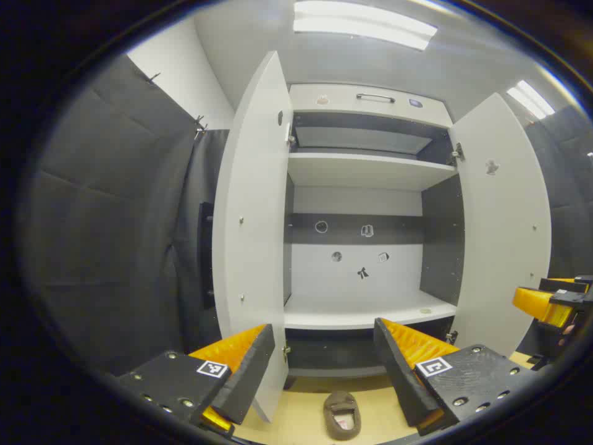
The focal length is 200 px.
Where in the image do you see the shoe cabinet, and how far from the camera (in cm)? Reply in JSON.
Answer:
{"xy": [364, 101], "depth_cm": 49.9}

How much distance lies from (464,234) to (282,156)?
0.528 meters

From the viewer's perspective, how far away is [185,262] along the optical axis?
1.027 m

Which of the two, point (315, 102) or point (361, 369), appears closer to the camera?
point (361, 369)

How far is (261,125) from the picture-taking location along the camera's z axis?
0.271m

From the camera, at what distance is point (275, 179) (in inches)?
15.11

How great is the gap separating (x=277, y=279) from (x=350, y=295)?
0.405 metres

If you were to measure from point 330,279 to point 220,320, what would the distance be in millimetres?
561

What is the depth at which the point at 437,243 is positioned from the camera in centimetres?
53.3

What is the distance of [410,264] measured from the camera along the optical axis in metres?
0.650

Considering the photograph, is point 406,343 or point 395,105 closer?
point 406,343

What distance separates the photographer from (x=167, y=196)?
1010 mm

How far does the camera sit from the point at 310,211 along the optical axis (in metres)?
0.705

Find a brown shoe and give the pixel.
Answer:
(343,416)

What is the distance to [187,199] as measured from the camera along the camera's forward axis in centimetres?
114.6

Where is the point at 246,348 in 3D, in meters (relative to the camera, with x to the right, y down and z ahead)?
(-0.035, 0.091, 0.100)

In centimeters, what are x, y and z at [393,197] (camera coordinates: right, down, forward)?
(36.5, -10.9, 68.2)

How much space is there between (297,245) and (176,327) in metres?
0.944

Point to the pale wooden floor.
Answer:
(305,420)

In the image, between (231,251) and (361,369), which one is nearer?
(231,251)
